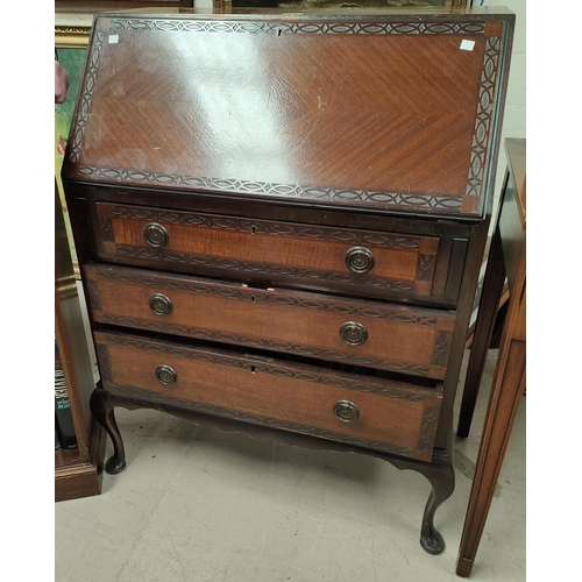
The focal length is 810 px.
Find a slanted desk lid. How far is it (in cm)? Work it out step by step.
Location: (297, 108)
Edges: (77, 105), (499, 112)
Apparent size = sqrt((499 - 77)**2 + (112 - 105)**2) = 422 px
Actual size ~ 77.8 cm
Distance from the camera = focal length * actual size / apparent size = 810 * 77.8 / 422 = 149.3 cm
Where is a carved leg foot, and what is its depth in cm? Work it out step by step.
Location: (437, 495)
Edges: (433, 453), (433, 553)
Apparent size = 553 - 453 = 100 px
Actual size ~ 20.0 cm
Distance from the camera = focal length * actual size / apparent size = 810 * 20.0 / 100 = 162.0 cm
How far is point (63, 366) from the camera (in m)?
1.719
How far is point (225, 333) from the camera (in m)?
1.600
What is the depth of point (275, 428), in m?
1.672
